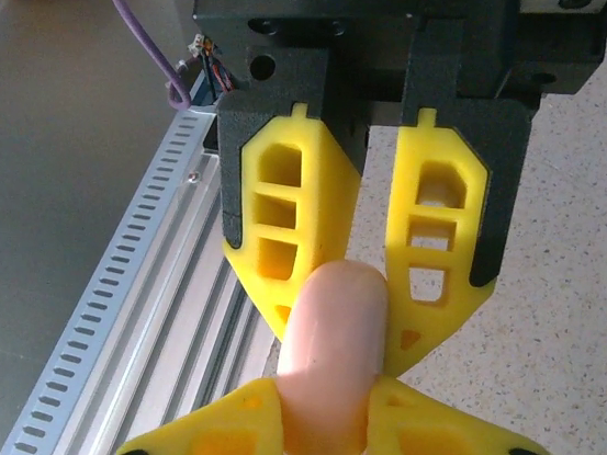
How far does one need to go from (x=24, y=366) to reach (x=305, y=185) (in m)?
0.350

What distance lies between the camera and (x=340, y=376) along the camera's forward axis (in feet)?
0.261

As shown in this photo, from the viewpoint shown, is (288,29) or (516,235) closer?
(288,29)

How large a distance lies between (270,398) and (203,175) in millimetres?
354

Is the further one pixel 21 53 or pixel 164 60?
pixel 21 53

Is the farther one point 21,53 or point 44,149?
point 21,53

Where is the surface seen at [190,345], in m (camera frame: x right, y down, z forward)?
(-0.087, 0.092, 0.331)

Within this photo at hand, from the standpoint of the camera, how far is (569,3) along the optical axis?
0.295 feet

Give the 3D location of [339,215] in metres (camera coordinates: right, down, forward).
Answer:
(0.010, -0.003, 0.116)

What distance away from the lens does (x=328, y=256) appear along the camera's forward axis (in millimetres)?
111

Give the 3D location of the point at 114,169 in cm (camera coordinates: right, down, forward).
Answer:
(-18.7, -5.8, 43.6)

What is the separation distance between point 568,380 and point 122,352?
1.066 ft

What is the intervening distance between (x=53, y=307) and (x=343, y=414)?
36.3 cm

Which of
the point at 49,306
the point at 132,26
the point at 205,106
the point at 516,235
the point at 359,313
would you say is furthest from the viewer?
the point at 205,106

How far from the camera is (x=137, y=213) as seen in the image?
1.320 feet

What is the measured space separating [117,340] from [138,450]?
30.9 centimetres

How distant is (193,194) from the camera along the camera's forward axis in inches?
15.89

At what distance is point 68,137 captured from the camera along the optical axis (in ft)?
1.530

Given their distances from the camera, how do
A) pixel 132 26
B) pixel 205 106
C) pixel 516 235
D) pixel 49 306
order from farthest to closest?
pixel 205 106 → pixel 49 306 → pixel 516 235 → pixel 132 26

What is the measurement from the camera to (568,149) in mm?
370

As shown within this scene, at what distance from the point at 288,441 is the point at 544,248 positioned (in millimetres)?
314

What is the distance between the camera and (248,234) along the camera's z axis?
10.7 cm

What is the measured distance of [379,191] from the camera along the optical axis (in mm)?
376
